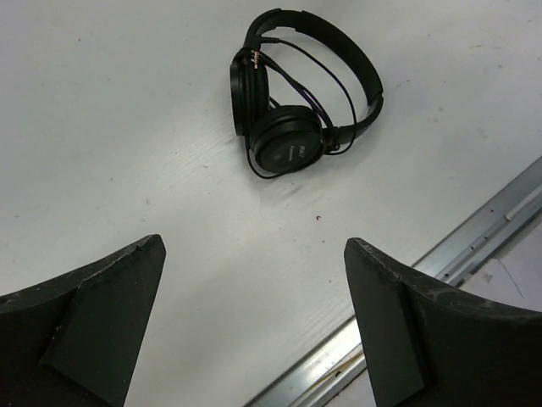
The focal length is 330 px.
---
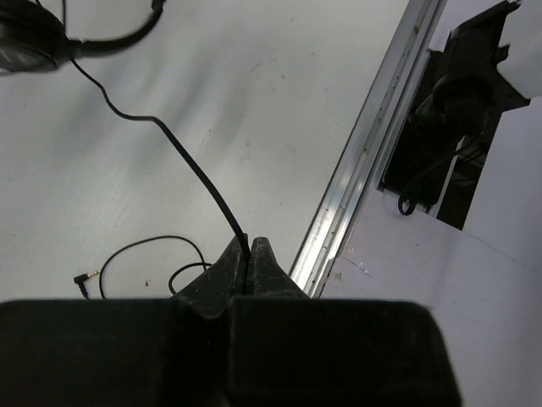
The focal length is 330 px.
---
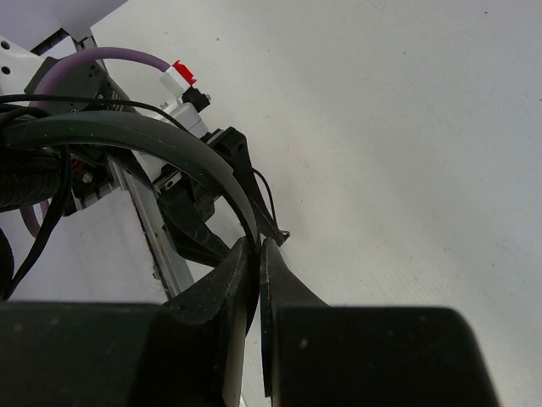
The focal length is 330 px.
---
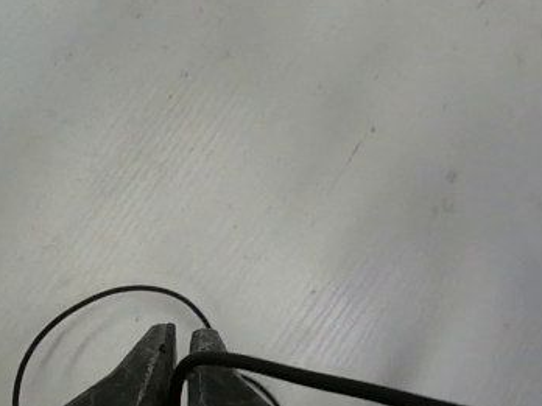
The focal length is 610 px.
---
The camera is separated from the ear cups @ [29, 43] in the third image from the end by 8.1 inches.
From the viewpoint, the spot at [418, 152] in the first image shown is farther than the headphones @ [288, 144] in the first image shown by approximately 2.5 inches.
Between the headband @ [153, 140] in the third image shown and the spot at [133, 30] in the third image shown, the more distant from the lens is the spot at [133, 30] in the third image shown.
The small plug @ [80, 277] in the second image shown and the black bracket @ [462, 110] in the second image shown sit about 16.4 inches from each other.
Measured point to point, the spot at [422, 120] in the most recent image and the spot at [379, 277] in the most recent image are 3.4 inches apart.
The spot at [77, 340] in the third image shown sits 1.3 inches from the camera.
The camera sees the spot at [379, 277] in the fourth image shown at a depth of 12.3 inches.
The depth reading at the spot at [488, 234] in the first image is 13.3 inches.
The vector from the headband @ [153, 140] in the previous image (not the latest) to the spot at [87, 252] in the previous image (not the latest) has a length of 18.6 inches.
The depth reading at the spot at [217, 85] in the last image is 12.4 inches.
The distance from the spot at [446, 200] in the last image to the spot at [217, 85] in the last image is 5.2 inches.
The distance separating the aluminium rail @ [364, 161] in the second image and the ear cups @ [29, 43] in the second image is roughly 13.6 inches.
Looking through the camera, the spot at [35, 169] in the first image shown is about 13.0 inches away.
